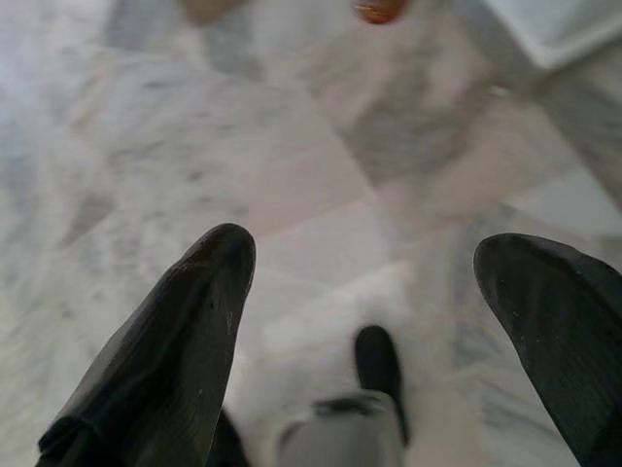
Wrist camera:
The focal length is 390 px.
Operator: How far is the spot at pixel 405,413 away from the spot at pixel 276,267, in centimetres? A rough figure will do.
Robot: 32 centimetres
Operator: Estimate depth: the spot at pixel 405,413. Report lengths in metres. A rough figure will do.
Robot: 0.62 metres
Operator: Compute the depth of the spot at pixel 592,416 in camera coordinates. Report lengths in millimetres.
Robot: 66 millimetres
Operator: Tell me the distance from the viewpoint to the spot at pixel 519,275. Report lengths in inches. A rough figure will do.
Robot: 3 inches
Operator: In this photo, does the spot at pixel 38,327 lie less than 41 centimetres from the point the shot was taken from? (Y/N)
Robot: N
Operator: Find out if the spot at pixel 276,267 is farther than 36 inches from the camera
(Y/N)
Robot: N
